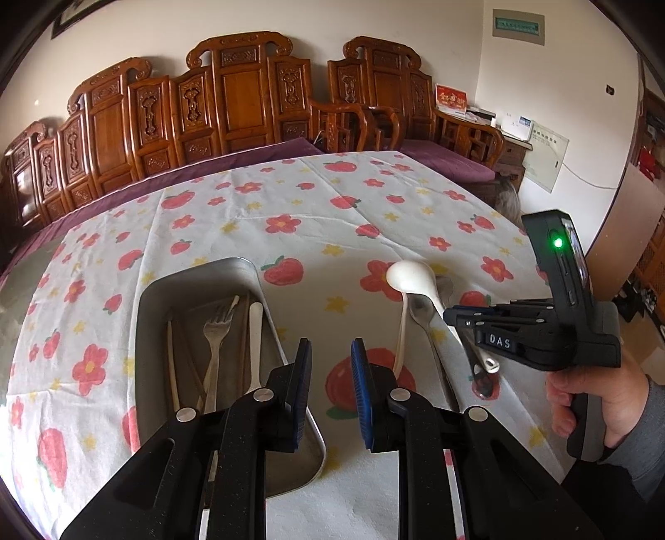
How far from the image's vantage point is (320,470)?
14.7 cm

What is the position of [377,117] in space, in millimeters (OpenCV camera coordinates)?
(172, -631, 821)

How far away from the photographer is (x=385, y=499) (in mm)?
136

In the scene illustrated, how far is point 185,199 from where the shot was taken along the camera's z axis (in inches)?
17.75

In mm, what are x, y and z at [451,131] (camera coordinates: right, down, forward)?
(715, -911, 1217)

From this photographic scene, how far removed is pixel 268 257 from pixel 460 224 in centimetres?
33.1

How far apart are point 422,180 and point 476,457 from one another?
1.966 feet

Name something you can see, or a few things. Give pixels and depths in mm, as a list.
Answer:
- white spoon handle (256,341): 226 mm
- steel fork (216,332): 212 mm
- metal tray (200,287): 237 mm

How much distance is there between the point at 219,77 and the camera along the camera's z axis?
2.691 feet

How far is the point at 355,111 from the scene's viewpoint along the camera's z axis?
70.7cm

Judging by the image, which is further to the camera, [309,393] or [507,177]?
[507,177]

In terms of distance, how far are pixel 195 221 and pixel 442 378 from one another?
429mm

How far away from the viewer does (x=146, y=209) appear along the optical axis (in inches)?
17.02

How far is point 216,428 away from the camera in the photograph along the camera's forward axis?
0.212ft

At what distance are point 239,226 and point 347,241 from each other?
0.555 feet

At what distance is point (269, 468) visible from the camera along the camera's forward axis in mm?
152

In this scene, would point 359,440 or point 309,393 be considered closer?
point 359,440

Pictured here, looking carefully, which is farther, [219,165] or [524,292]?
[219,165]
